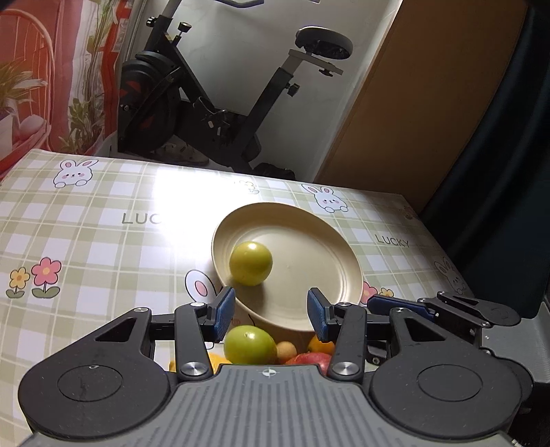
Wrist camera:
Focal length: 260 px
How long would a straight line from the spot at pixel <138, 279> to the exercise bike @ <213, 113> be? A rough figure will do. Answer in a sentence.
The Euclidean distance from the spot at pixel <138, 279> to the exercise bike @ <213, 113> measures 67cm.
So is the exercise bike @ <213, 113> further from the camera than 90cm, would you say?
No.
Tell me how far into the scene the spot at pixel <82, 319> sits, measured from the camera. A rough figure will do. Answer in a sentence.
From the viewpoint of this photo, the spot at pixel <82, 319> is 19cm away.
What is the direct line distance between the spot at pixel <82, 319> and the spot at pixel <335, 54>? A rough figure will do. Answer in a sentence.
In the real scene, the spot at pixel <82, 319> and the spot at pixel <335, 54> are separated by 95cm, point to point.
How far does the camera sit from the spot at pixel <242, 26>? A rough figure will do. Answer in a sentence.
The spot at pixel <242, 26> has a depth from the camera of 91cm.
